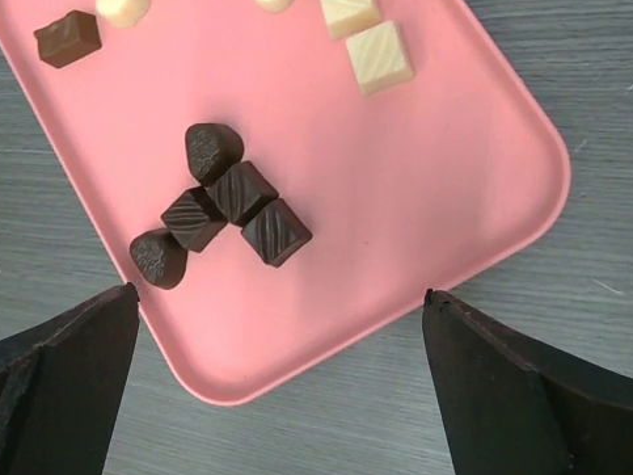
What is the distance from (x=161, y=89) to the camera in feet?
0.921

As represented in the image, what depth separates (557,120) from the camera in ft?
0.746

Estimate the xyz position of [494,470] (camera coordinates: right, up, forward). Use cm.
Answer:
(3.4, -4.4, 9.9)

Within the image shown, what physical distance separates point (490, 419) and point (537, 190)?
0.499ft

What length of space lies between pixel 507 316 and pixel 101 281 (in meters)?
0.225

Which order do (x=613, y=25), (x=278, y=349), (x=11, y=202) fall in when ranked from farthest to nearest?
(x=11, y=202) → (x=278, y=349) → (x=613, y=25)

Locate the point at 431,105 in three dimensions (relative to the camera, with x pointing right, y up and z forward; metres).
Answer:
(0.053, 0.061, 0.240)

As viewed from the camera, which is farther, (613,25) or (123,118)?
(123,118)

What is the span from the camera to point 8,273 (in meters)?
0.323

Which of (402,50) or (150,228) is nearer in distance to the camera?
(402,50)

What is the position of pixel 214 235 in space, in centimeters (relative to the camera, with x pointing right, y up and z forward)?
(-5.5, 0.1, 27.2)

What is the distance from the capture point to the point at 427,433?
24.9 centimetres

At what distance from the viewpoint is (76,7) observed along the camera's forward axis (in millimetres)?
294

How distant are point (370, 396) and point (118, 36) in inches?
9.52

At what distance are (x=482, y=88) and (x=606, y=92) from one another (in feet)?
0.162

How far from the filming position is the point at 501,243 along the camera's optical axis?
23.0 centimetres

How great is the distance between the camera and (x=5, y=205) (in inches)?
12.62

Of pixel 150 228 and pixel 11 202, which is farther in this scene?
pixel 11 202

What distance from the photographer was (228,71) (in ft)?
0.882

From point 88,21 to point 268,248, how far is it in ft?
0.560

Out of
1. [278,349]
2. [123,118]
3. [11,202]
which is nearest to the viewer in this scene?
[278,349]

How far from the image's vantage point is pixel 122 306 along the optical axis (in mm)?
133

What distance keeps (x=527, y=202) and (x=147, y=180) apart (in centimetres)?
19.7
